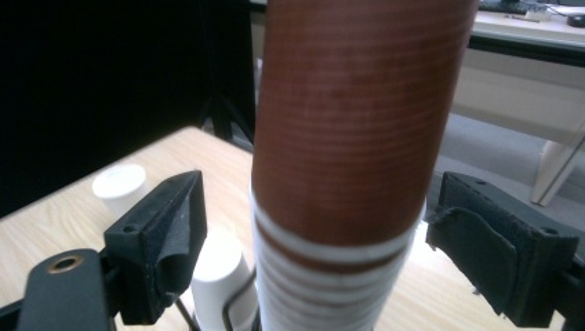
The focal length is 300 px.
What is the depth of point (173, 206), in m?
0.076
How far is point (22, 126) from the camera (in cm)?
87.0
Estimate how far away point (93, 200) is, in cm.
55.8
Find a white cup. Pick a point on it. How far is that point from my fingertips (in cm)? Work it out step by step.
Where the fingertips would meet: at (315, 182), depth ≈ 11.2 cm
White cup: at (119, 186), depth ≈ 51.0 cm
Forward = object depth − fingertip depth = 51.0 − 11.2 = 39.8 cm
Right of the fingertips ≈ -30.4 cm
Down from the fingertips ≈ 3.0 cm
Straight-line distance = √(forward² + right² + down²) = √(39.8² + (-30.4)² + 3.0²) = 50.2 cm
